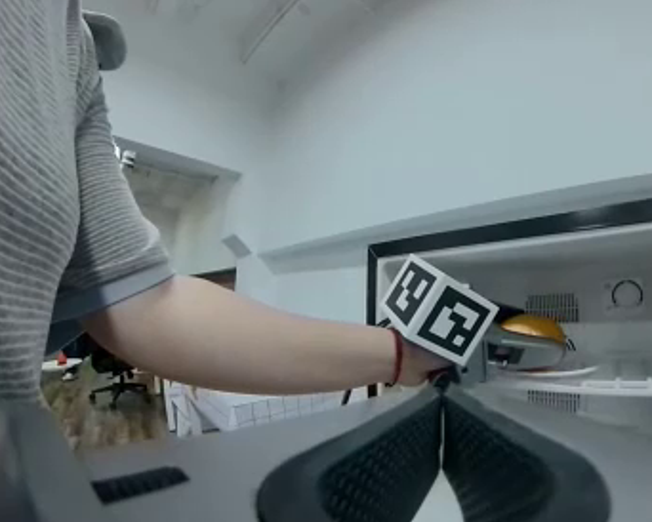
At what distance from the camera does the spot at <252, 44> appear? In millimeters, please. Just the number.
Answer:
2404
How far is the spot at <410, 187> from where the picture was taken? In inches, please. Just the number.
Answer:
51.7
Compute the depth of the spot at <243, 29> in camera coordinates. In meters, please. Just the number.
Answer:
2.368
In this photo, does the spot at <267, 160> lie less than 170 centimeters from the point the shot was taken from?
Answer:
Nope.
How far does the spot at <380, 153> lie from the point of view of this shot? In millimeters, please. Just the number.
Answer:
1501
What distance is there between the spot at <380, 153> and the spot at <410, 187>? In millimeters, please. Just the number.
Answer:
322
